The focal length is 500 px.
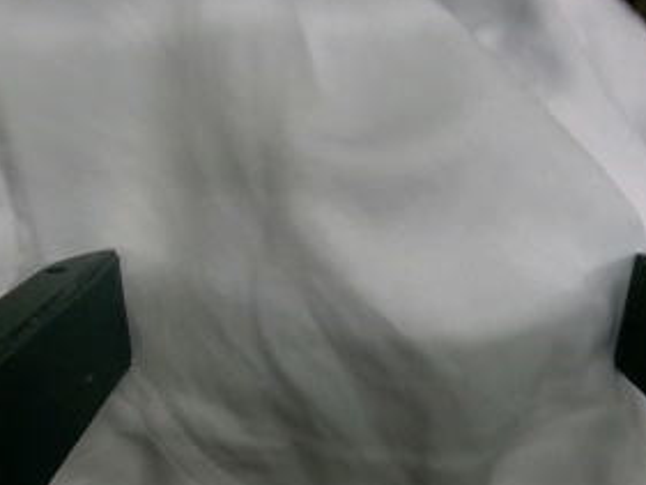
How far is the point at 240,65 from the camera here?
3.71 inches

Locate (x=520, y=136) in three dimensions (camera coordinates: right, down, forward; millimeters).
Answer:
(36, -19, 91)

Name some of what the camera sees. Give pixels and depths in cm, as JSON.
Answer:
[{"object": "white cloth", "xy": [329, 198], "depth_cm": 8.9}]

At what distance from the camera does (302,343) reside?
0.089m

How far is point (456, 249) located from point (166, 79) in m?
0.065

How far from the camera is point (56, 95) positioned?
0.339ft

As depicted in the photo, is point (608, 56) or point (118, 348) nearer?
point (118, 348)

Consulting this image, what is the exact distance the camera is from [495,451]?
0.090 meters

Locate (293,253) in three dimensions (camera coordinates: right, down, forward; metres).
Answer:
(-0.005, 0.002, 0.090)

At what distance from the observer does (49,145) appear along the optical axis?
103 millimetres

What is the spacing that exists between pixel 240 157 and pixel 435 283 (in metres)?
0.043

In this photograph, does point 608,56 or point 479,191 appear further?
point 608,56

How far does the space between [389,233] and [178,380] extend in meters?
0.049

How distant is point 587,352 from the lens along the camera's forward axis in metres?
0.090

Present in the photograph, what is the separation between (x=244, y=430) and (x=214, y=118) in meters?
0.060

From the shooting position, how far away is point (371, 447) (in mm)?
90

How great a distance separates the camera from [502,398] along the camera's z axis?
0.087m
